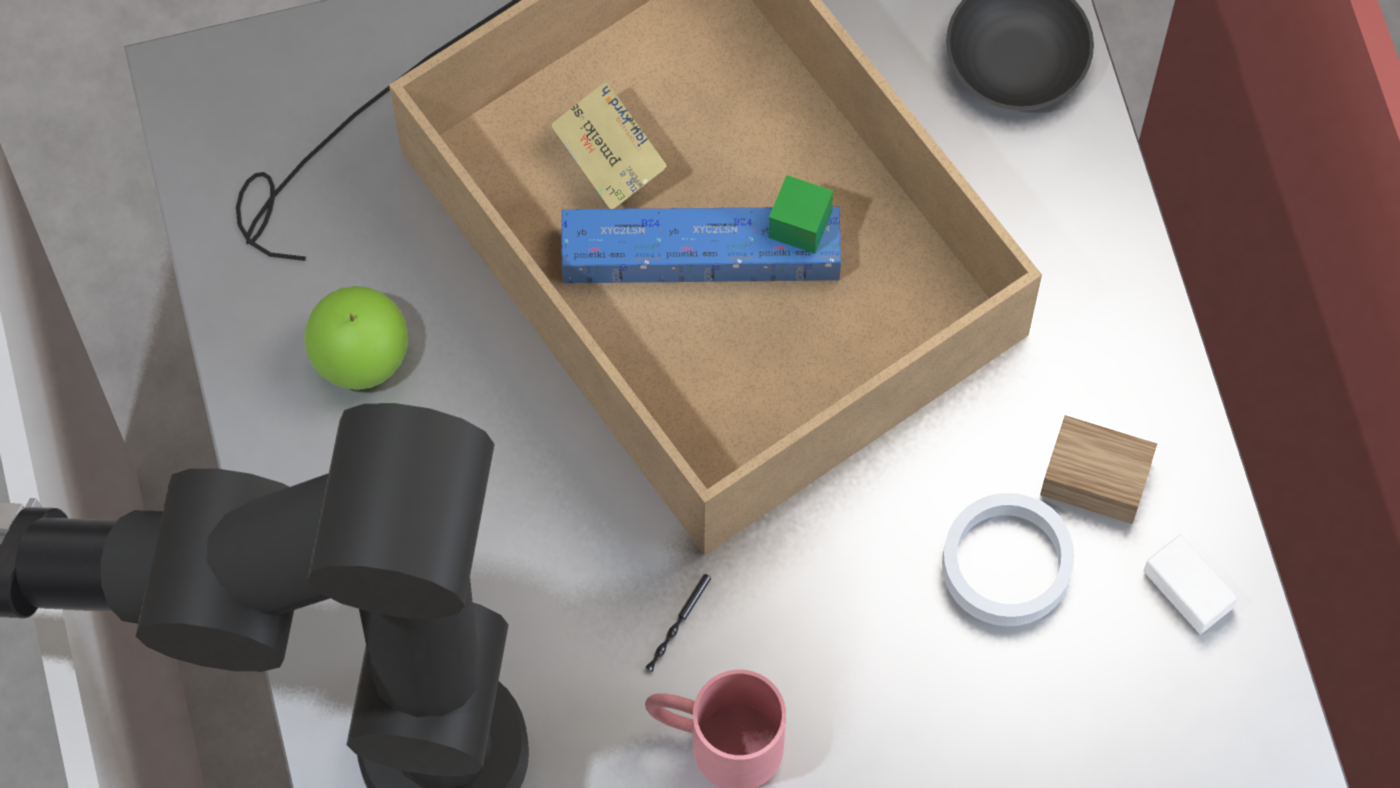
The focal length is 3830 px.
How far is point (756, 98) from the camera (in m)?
2.950
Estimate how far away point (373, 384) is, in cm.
283.7
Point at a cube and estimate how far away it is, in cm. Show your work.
Pixel: (800, 214)
Edges: (789, 244), (811, 183)
Size in the image = √((811 − 789)² + (244 − 183)²) = 65 px
True size ≈ 4.9 cm
Depth = focal length × true size ÷ size in the image = 3830 × 4.9 ÷ 65 = 288.7 cm
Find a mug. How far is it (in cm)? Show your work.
Pixel: (730, 727)
Edges: (693, 751), (771, 682)
Size in the image = √((771 − 693)² + (751 − 682)²) = 104 px
True size ≈ 7.4 cm
Depth = focal length × true size ÷ size in the image = 3830 × 7.4 ÷ 104 = 272.5 cm
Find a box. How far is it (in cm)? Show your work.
Pixel: (689, 247)
Edges: (562, 246), (840, 243)
Size in the image = √((840 − 562)² + (246 − 243)²) = 278 px
True size ≈ 20.8 cm
Depth = focal length × true size ÷ size in the image = 3830 × 20.8 ÷ 278 = 286.6 cm
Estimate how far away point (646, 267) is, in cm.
286.8
